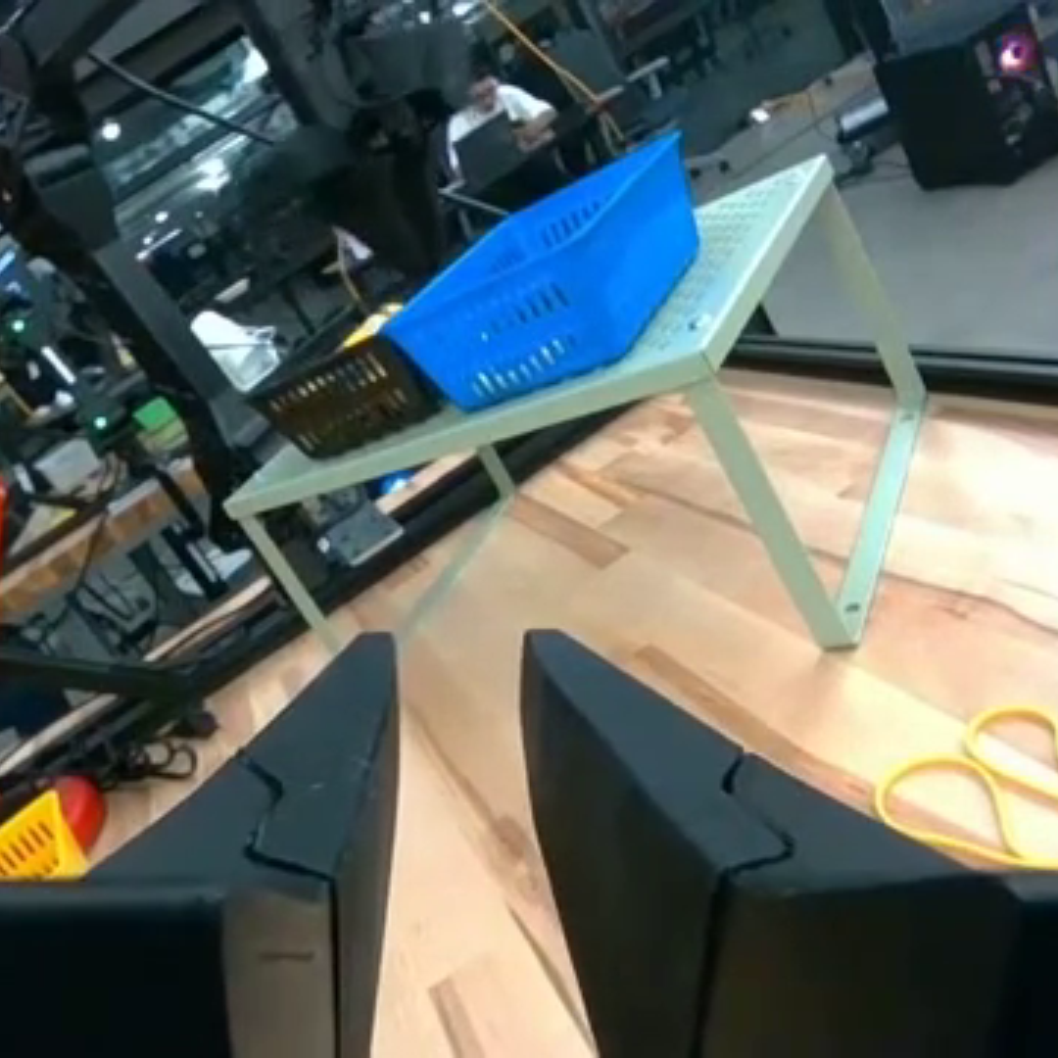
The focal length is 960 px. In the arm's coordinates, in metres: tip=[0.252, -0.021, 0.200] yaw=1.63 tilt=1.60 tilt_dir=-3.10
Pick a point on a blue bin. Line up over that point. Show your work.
Blue bin: at (530, 312)
Where the gripper would land: below the picture
Offset right in the picture ≈ 0.044 m
Offset up in the picture ≈ 0.319 m
Picture right, in the arm's axes = (cos(yaw), sin(yaw)) = (cos(1.63), sin(1.63)) = (-0.059, 0.998)
Picture up, in the arm's axes = (-sin(yaw), cos(yaw)) = (-0.998, -0.059)
Move = offset right × picture right + offset up × picture up = 0.044 × (-0.059, 0.998) + 0.319 × (-0.998, -0.059) = (-0.321, 0.025) m
New position = tip + move = (0.252, -0.021) + (-0.321, 0.025) = (-0.069, 0.004) m
Length of the move = √((-0.321)² + 0.025²) = 0.322 m
Already lined up (within 0.02 m)? 0.322 ≥ 0.02, so no
